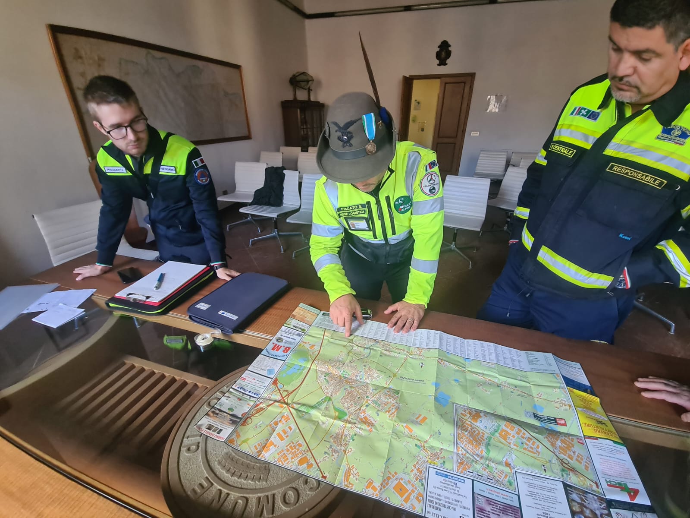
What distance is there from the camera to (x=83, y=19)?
104 inches

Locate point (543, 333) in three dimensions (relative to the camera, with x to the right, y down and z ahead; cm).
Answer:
(60, 22, 91)

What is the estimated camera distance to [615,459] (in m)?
0.57

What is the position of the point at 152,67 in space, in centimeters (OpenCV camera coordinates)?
(-212, -211, 332)

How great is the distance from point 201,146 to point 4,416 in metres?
4.02

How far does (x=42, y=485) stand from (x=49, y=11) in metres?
3.52

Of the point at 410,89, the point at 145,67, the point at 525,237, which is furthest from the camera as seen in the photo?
the point at 410,89

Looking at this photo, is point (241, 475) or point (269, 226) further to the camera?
point (269, 226)

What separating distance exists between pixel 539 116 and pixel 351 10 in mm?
4061

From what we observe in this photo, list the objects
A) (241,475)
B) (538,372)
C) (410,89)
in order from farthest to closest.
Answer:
(410,89) → (538,372) → (241,475)

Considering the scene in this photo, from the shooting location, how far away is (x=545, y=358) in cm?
80

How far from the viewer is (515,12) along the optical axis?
5008 mm

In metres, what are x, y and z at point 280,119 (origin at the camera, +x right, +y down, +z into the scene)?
(-1.23, -2.69, 5.81)

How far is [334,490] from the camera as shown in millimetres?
542

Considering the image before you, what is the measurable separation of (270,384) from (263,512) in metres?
0.25

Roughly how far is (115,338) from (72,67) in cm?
295

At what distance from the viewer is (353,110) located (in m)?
0.85

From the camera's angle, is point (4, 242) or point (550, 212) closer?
point (550, 212)

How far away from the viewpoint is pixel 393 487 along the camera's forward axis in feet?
1.73

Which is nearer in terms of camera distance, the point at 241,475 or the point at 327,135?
the point at 241,475

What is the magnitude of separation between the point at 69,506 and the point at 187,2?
16.0ft

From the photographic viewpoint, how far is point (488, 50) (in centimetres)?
534

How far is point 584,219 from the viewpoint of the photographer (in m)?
0.93
